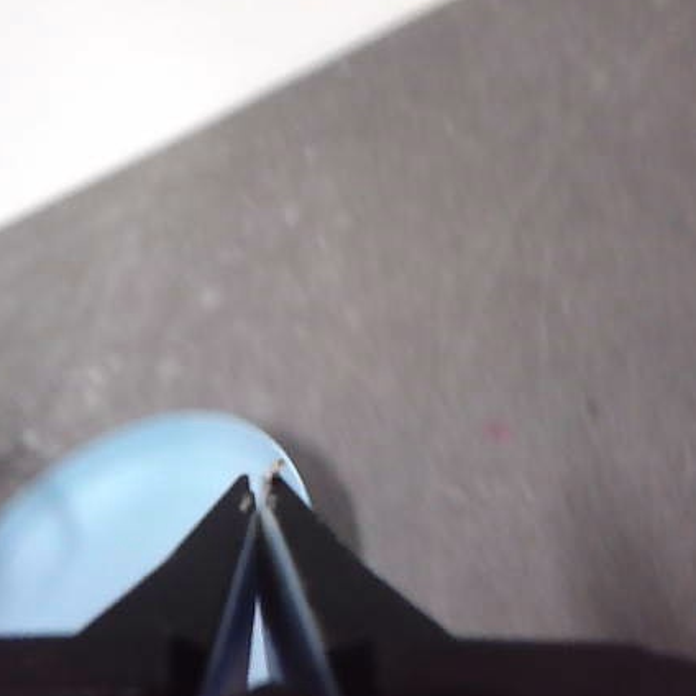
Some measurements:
the plate at <100, 526> offset left or right of the jaws = Left by 3 inches
the plate at <100, 526> ahead of fingertips along the tool axis = 8 inches
